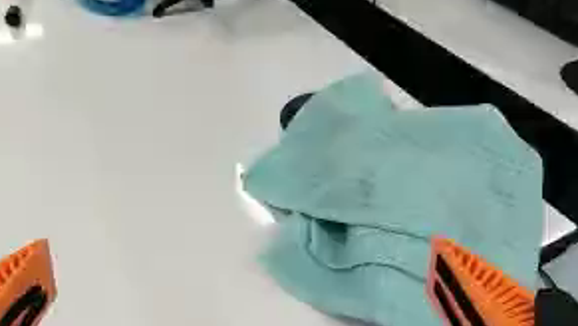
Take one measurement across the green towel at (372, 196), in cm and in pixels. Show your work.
Physical size ~ 21.4 cm
Edges: (257, 155), (539, 257)
Size in the image = sqrt((539 - 257)**2 + (257 - 155)**2) = 300 px
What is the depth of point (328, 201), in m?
0.325
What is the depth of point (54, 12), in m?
0.599
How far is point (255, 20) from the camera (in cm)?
58.7
